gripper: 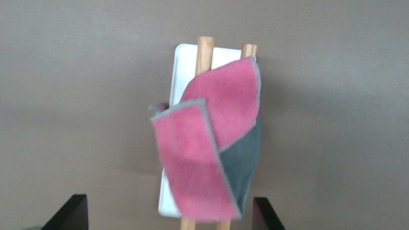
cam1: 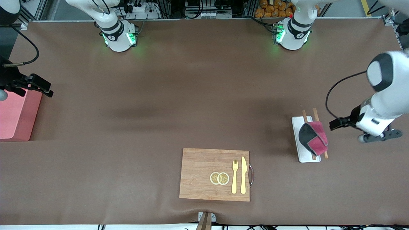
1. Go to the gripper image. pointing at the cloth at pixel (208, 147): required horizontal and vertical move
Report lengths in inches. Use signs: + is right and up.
(1.1, 0.8)
